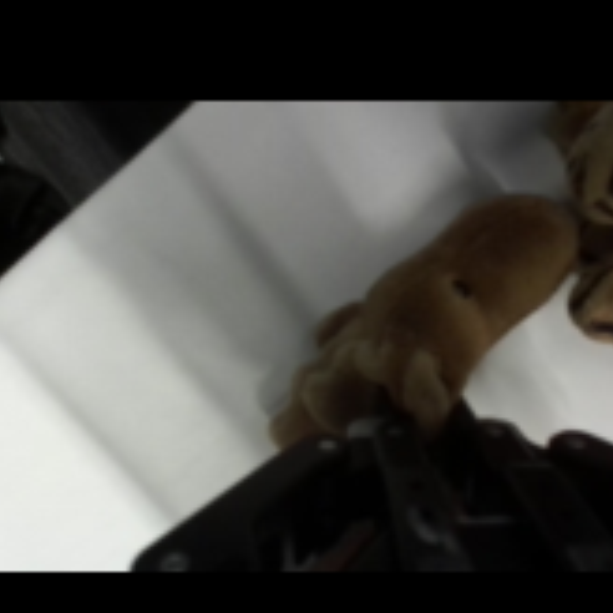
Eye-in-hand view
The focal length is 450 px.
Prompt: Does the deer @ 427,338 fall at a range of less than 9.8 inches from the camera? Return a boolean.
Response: True

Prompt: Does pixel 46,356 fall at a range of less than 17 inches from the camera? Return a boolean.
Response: True

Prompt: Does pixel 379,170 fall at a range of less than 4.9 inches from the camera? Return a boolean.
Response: False

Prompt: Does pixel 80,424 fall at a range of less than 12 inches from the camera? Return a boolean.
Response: True

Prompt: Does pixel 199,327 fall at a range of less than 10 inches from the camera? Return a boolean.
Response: True

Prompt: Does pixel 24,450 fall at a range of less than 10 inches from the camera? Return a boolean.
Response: True

